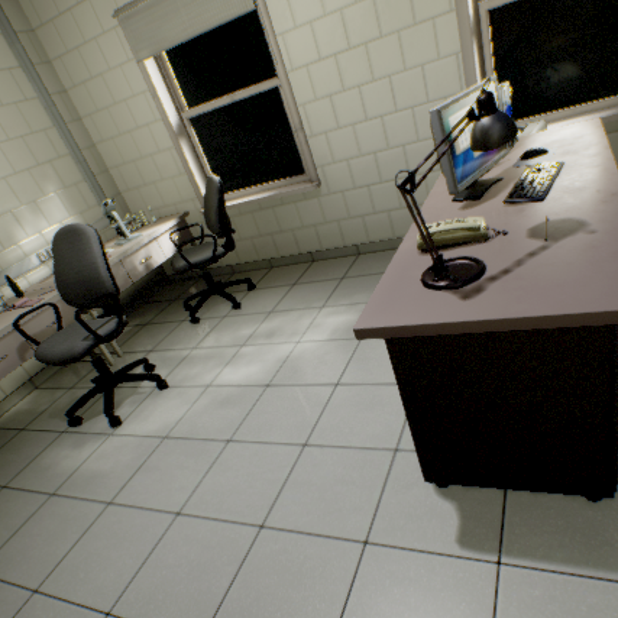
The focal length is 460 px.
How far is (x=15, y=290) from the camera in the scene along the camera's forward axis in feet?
13.0

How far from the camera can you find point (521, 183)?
6.73 ft

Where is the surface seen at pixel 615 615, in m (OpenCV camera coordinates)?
(0.91, 0.91, 1.24)

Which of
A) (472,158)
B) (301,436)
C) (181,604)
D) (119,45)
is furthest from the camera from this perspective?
(119,45)

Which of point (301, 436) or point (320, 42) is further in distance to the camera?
point (320, 42)

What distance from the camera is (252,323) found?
3.93 metres

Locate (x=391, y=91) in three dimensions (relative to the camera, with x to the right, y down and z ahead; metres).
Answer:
(0.64, -1.63, 3.73)

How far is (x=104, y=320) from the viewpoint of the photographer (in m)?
3.30

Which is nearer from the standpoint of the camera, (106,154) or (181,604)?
(181,604)

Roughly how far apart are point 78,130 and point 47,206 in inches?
36.1

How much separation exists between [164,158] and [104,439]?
2943 mm

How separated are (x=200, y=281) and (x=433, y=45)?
3258 millimetres

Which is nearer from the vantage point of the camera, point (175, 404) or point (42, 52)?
point (175, 404)

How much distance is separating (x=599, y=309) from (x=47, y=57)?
5353 millimetres

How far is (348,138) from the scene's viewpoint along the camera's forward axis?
159 inches

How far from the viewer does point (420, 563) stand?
1581 mm

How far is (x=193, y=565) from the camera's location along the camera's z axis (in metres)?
1.91

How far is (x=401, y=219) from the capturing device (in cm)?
420

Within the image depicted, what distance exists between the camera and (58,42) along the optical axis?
4.67 metres

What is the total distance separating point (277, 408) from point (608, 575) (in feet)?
5.95

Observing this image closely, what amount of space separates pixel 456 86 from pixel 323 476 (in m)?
2.96

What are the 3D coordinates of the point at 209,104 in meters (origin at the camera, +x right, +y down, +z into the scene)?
(-0.89, -1.81, 4.50)

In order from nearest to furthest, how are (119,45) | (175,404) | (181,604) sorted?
(181,604) → (175,404) → (119,45)
